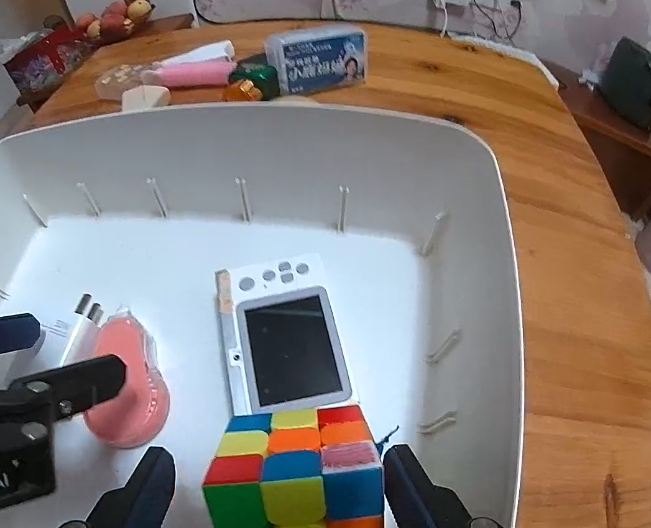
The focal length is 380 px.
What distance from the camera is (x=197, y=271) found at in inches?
8.63

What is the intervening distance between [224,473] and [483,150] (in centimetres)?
16.9

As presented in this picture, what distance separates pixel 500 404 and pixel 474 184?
4.24 inches

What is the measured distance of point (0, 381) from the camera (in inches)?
6.80

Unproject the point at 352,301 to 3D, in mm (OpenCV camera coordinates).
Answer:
(15, 20, 210)

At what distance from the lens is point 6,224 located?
0.210 metres

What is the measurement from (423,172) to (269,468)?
0.163m

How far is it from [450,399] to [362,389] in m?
0.047

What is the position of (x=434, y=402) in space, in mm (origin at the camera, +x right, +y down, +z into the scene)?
(53, 63, 168)

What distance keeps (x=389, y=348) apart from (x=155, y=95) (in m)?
0.297

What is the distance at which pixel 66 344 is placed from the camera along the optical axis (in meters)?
0.165

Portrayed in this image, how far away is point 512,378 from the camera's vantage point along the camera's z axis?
0.107 m

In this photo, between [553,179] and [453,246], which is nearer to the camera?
[453,246]

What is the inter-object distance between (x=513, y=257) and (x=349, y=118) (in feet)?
0.348

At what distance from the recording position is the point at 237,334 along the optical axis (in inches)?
6.72

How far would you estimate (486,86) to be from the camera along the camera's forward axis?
0.372m

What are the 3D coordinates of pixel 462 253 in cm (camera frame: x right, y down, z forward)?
(6.8, -0.7, 18.2)

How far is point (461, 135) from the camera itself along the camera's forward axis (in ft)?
0.564

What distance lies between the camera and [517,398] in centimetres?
10.2

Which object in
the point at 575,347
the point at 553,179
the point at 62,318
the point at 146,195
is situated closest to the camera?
the point at 62,318

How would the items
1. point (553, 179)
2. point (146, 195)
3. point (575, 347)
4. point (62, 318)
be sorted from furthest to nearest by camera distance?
point (553, 179) > point (146, 195) > point (575, 347) > point (62, 318)

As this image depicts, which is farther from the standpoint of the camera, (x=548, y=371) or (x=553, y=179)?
(x=553, y=179)
